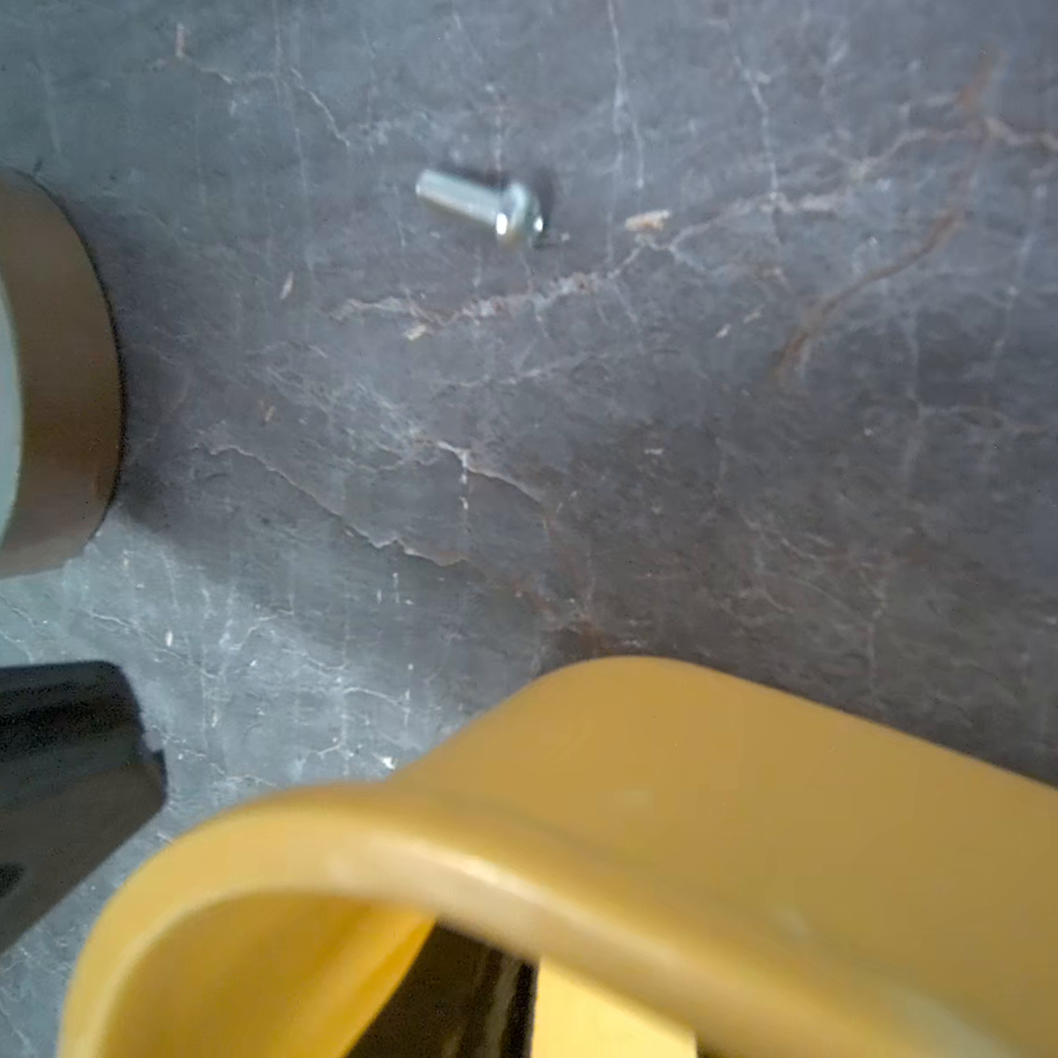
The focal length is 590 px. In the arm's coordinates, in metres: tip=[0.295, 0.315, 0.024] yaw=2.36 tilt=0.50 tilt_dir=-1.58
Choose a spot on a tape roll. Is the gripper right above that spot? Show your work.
Tape roll: pixel (28, 531)
Where the gripper would land: (644, 803)
Gap right in the picture ≈ -0.150 m
Gap up in the picture ≈ 0.039 m
Picture right, in the arm's axes = (cos(yaw), sin(yaw)) = (cos(2.36), sin(2.36)) = (-0.710, 0.704)
Picture up, in the arm's axes = (-sin(yaw), cos(yaw)) = (-0.704, -0.710)
Move = gap right × picture right + gap up × picture up = -0.150 × (-0.710, 0.704) + 0.039 × (-0.704, -0.710) = (0.079, -0.133) m
Goal = tip + move = (0.295, 0.315) + (0.079, -0.133) = (0.374, 0.182) m
Distance to move = √(0.079² + (-0.133)²) = 0.155 m
Lined up (within 0.02 m)? 0.155 ≥ 0.02, so no
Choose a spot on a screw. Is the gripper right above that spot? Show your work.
Screw: pixel (504, 207)
Where the gripper would land: (644, 803)
Gap right in the picture ≈ -0.026 m
Gap up in the picture ≈ 0.098 m
Picture right, in the arm's axes = (cos(yaw), sin(yaw)) = (cos(2.36), sin(2.36)) = (-0.710, 0.704)
Picture up, in the arm's axes = (-sin(yaw), cos(yaw)) = (-0.704, -0.710)
Move = gap right × picture right + gap up × picture up = -0.026 × (-0.710, 0.704) + 0.098 × (-0.704, -0.710) = (-0.051, -0.088) m
Goal = tip + move = (0.295, 0.315) + (-0.051, -0.088) = (0.244, 0.227) m
Distance to move = √((-0.051)² + (-0.088)²) = 0.102 m
Lined up (within 0.02 m)? 0.102 ≥ 0.02, so no
